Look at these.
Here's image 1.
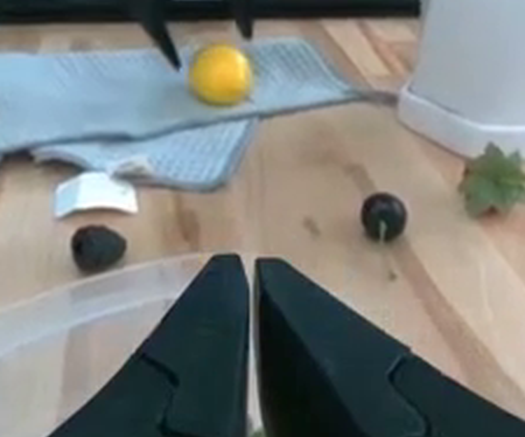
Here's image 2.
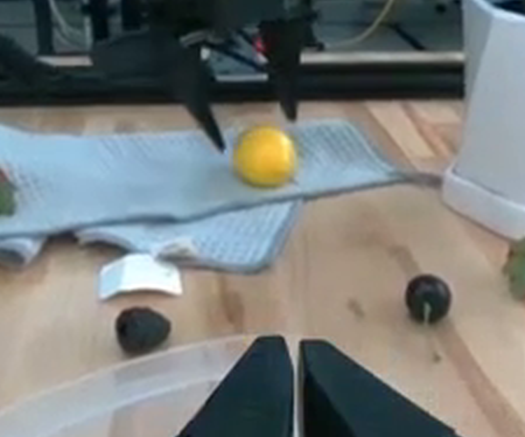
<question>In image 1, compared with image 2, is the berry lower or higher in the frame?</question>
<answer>Higher.</answer>
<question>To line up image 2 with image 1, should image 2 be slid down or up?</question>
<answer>Up.</answer>
